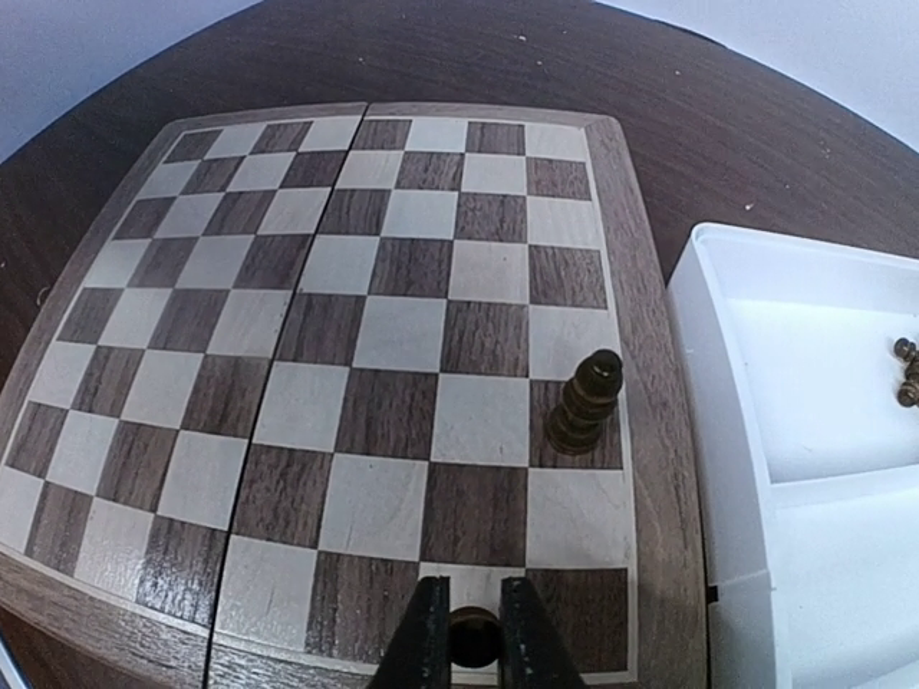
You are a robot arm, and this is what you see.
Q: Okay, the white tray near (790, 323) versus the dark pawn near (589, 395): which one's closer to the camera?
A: The dark pawn, it seems.
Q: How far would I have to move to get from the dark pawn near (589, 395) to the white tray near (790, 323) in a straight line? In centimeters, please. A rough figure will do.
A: Roughly 15 cm in a straight line.
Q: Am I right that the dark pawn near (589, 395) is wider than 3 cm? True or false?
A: false
